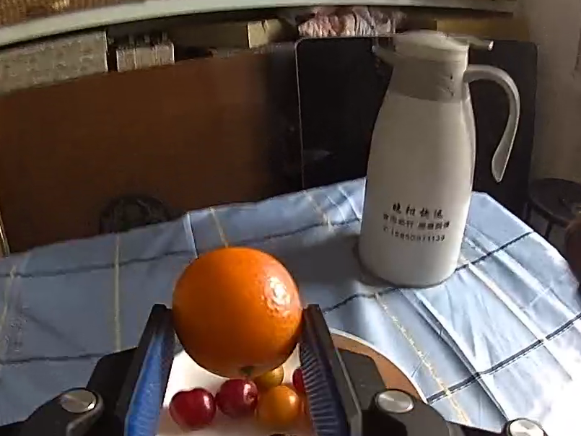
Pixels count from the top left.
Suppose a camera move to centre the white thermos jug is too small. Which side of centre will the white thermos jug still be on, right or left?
right

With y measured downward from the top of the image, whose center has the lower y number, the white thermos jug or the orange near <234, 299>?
the white thermos jug

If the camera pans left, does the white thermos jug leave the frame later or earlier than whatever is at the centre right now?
earlier

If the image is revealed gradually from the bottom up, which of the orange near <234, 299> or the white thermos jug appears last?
the white thermos jug

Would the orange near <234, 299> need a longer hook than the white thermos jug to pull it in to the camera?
no

